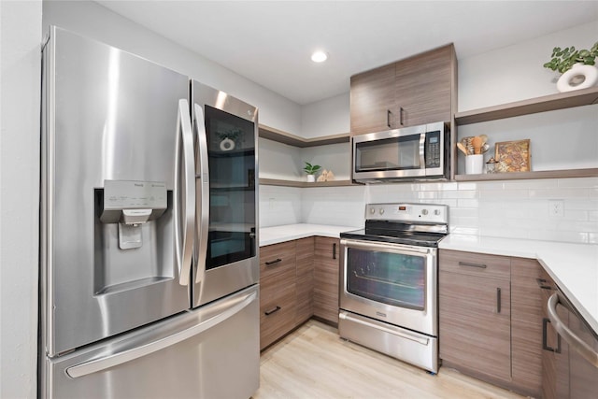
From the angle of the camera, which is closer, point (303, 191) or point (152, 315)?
point (152, 315)

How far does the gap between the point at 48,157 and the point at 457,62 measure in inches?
110

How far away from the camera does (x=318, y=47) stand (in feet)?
6.89

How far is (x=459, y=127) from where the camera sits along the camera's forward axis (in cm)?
232

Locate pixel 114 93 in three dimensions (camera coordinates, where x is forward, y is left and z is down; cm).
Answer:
(97, 67, -38)

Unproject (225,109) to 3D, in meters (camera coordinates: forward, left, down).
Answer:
(1.37, 0.37, -0.46)

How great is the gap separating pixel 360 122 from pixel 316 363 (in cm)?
204

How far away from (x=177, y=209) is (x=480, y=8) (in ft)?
7.00

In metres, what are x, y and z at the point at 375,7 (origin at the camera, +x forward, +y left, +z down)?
(1.67, -0.47, -1.19)

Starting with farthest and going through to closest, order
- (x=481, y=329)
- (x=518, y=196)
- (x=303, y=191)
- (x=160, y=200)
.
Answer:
(x=303, y=191)
(x=518, y=196)
(x=481, y=329)
(x=160, y=200)

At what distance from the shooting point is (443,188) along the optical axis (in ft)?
7.79

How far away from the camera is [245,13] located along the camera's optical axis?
172 centimetres

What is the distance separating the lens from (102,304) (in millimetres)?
949

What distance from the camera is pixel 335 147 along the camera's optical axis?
3105 millimetres

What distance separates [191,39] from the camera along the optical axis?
2.00 meters

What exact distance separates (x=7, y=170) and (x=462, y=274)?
2269 mm

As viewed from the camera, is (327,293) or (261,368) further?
(327,293)

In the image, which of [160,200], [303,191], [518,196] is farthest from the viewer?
[303,191]

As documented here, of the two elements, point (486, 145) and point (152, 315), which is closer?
point (152, 315)

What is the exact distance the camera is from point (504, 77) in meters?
2.12

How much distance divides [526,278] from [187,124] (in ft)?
6.57

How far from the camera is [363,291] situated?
85.2 inches

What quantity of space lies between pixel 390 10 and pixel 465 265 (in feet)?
5.58
